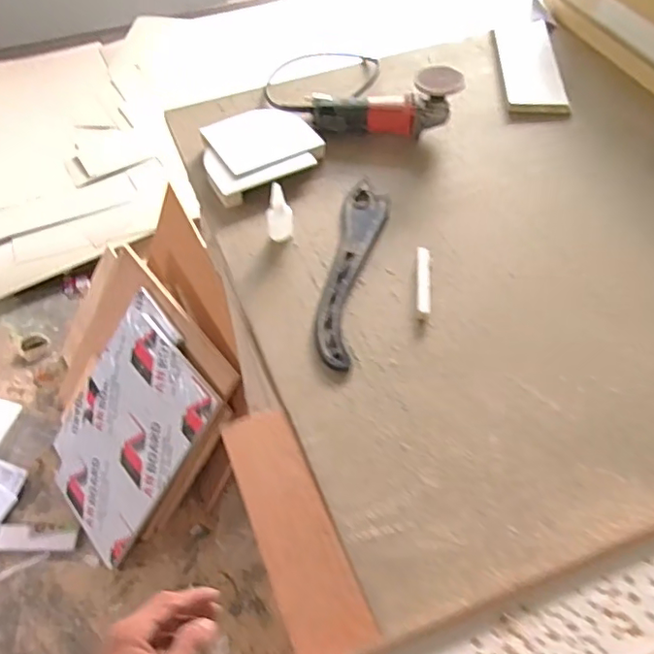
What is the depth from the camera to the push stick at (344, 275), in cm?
88.7
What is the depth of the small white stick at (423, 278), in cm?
85.1
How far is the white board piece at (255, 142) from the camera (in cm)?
106.3
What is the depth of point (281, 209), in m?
0.890
